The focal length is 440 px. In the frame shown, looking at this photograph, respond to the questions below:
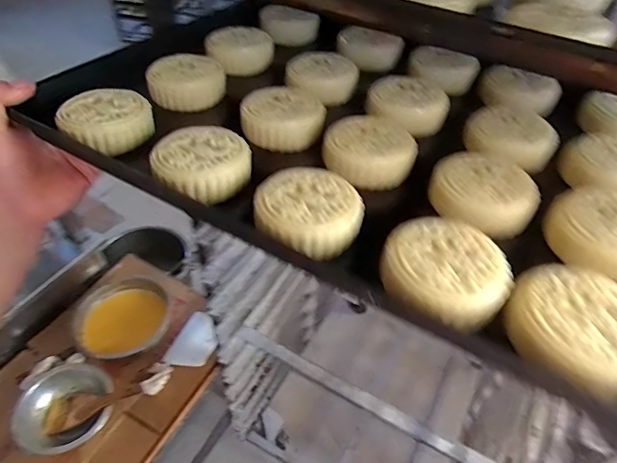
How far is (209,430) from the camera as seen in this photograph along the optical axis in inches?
57.94

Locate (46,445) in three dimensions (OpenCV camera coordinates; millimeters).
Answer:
(-531, 434, 899)

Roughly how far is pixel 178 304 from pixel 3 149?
0.87 meters

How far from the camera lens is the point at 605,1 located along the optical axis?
1.201 feet

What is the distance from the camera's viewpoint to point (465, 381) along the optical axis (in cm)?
158.8

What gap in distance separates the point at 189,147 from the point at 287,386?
48.18 inches

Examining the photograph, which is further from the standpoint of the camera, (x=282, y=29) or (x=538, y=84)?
(x=282, y=29)

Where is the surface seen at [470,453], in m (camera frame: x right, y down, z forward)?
(0.280, 0.382, 0.764)

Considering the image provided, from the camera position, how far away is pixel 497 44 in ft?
0.99

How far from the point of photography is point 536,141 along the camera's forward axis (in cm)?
37.2

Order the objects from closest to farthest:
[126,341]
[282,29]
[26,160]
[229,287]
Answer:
[26,160] → [282,29] → [229,287] → [126,341]

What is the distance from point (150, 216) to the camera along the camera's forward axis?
7.530 feet

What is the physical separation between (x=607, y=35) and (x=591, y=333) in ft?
0.67

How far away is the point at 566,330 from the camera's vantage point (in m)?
0.23

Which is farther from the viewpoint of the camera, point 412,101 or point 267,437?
point 267,437

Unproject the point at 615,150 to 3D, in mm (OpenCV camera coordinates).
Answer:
(248, -65, 357)

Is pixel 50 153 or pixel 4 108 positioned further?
pixel 50 153

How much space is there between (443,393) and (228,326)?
1.05 metres

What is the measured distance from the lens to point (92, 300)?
1.09 meters

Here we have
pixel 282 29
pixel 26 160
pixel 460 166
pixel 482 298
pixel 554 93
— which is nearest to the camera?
pixel 482 298

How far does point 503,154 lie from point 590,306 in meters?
0.16

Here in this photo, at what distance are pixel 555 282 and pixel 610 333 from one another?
1.45 inches

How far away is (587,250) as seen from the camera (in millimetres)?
287
